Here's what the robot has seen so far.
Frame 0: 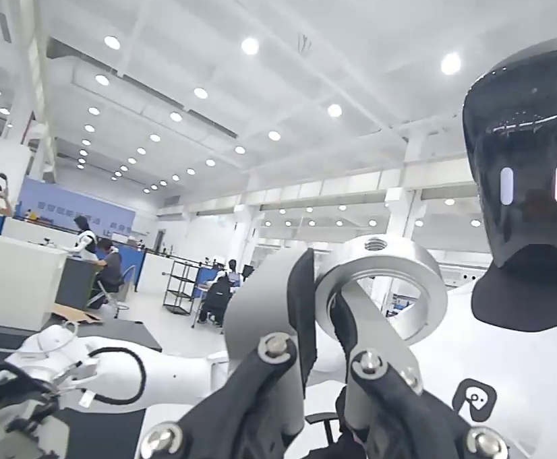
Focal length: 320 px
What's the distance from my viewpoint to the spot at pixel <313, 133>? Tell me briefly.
It's roughly 713 centimetres from the lens.
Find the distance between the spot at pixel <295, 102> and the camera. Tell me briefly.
Close to 651 centimetres.
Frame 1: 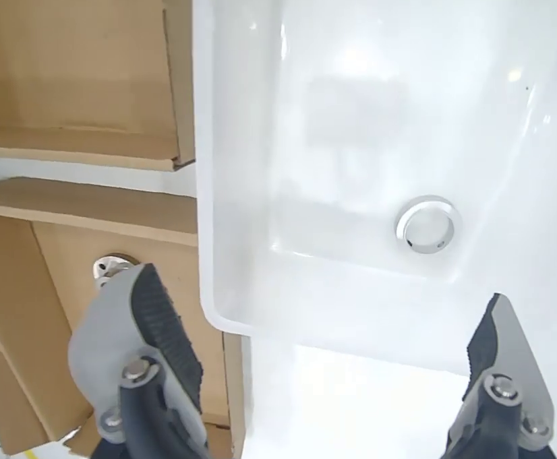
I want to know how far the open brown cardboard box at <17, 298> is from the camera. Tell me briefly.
33 centimetres.
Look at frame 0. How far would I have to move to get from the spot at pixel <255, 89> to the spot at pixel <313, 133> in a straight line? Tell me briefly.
Straight line: 144 centimetres.
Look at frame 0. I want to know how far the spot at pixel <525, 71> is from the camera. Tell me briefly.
It's about 27 centimetres away.
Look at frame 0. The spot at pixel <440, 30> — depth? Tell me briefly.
About 426 centimetres.
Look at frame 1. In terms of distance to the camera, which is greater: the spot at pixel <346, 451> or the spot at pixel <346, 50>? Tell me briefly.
It's the spot at pixel <346, 451>.
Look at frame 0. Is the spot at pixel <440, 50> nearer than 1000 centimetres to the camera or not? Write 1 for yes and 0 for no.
1
